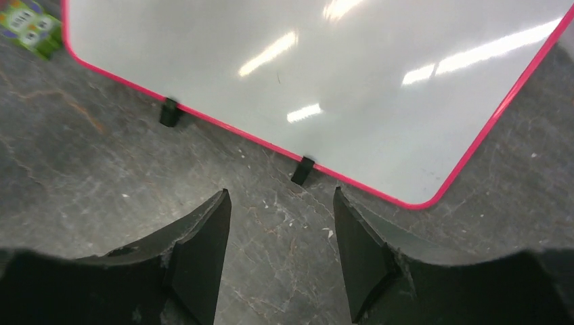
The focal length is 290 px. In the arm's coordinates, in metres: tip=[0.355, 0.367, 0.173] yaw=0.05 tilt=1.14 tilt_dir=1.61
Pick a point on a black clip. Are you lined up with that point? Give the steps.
Black clip: pixel (305, 165)
Spot straight below the gripper: (278, 219)
Error right in the image ≈ 0.027 m
Error up in the image ≈ 0.050 m
Image right, in the arm's axes = (cos(yaw), sin(yaw)) = (cos(0.05), sin(0.05)) = (0.999, 0.050)
Image up, in the arm's axes = (-sin(yaw), cos(yaw)) = (-0.050, 0.999)
Move = error right * image right + error up * image up = 0.027 * (0.999, 0.050) + 0.050 * (-0.050, 0.999) = (0.024, 0.051) m
Target = tip + move = (0.355, 0.367) + (0.024, 0.051) = (0.379, 0.418) m
Distance to move = sqrt(0.024^2 + 0.051^2) = 0.056 m
Lined up (within 0.02 m)? 0.056 >= 0.02, so no
